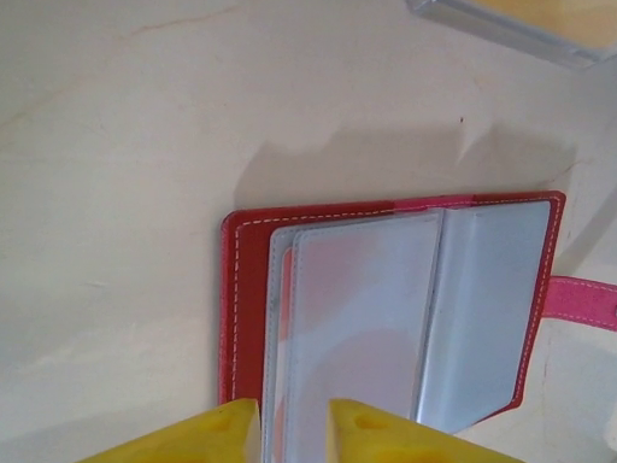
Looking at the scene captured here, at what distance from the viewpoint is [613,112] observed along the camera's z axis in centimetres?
22.5

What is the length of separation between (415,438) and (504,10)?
146mm

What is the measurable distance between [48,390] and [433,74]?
0.140 meters

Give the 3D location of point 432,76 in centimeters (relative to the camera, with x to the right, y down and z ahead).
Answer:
(3.9, -4.9, 15.3)

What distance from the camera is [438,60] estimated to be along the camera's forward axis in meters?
0.153

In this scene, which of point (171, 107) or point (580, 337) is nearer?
point (171, 107)

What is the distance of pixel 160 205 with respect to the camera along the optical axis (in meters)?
0.112

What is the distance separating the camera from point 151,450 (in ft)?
0.227

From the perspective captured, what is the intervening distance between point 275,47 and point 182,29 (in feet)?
0.080

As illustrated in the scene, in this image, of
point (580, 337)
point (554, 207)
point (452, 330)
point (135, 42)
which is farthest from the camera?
point (580, 337)

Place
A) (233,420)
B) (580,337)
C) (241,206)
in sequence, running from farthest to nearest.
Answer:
(580,337) > (241,206) > (233,420)

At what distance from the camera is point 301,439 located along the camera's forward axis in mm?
148

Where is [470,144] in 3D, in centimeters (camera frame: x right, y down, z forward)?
(5.7, -3.1, 17.2)

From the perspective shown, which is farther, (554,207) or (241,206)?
(554,207)

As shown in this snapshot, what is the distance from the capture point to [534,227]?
7.65 inches

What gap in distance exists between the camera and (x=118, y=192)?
0.105 meters

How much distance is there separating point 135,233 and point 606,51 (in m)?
0.197

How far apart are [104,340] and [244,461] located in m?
0.057

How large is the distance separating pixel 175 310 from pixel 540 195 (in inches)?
6.23

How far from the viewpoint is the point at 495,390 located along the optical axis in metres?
0.207

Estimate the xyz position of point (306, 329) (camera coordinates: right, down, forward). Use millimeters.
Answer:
(-1, 29, 138)

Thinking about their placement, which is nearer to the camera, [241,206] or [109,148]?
[109,148]

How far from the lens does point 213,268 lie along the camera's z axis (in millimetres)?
124
